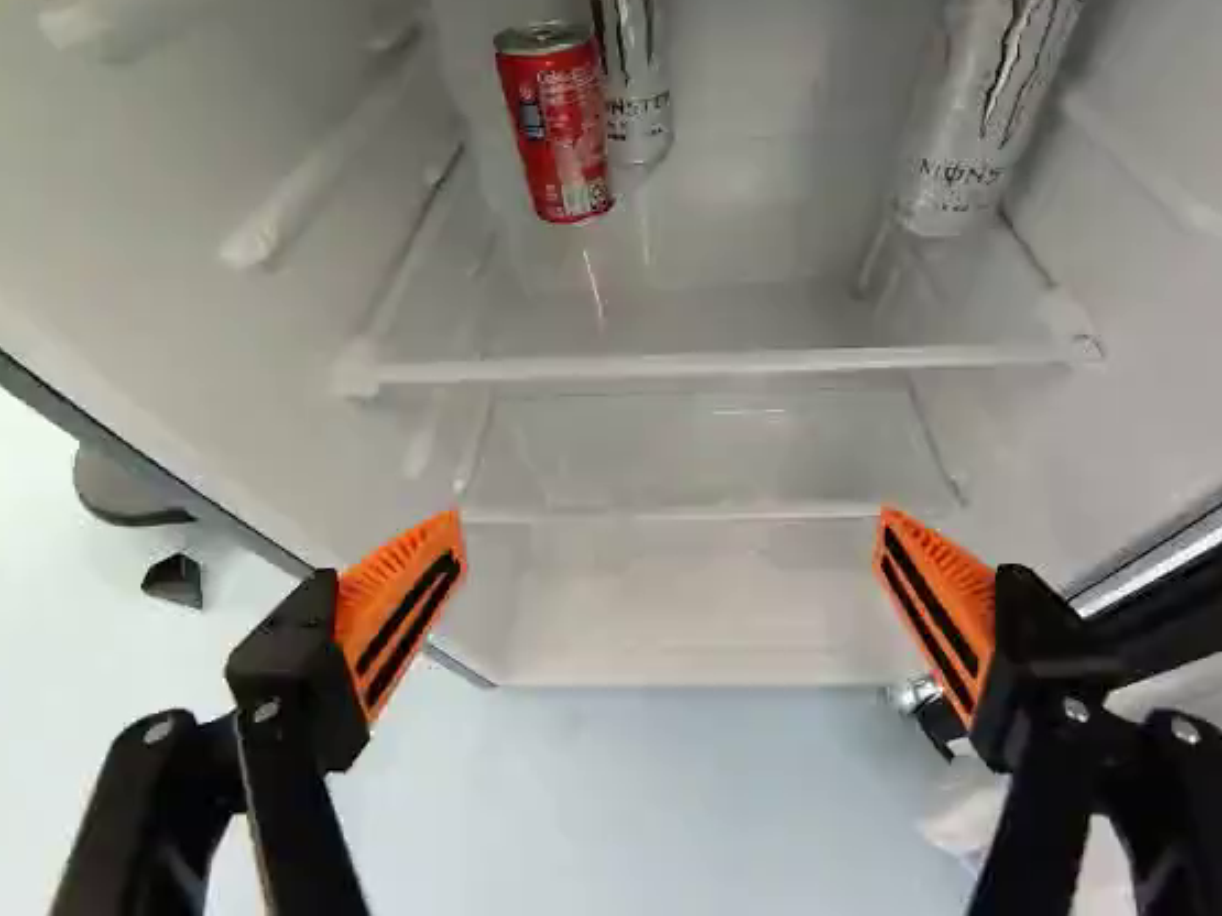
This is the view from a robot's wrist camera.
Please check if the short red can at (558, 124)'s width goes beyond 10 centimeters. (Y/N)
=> N.
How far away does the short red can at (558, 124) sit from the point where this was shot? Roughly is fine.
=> Approximately 30 centimeters.
